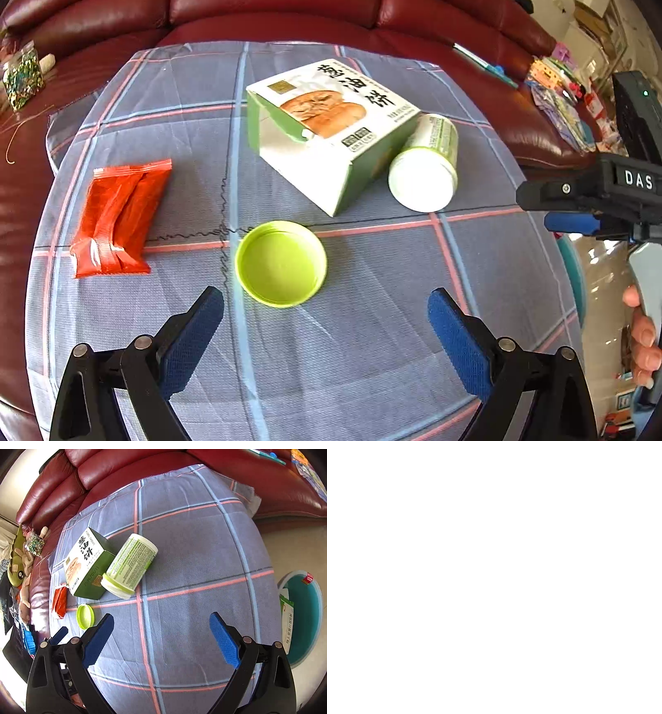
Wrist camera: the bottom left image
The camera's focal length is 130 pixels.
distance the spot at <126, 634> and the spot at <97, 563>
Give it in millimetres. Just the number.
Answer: 124
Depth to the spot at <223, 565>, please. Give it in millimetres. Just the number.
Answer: 168
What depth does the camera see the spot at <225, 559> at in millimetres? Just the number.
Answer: 169
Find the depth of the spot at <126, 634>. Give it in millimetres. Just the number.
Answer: 190
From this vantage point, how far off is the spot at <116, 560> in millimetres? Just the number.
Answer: 166
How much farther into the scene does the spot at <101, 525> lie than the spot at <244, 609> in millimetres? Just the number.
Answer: 137
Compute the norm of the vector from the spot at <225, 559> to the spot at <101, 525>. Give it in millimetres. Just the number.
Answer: 300
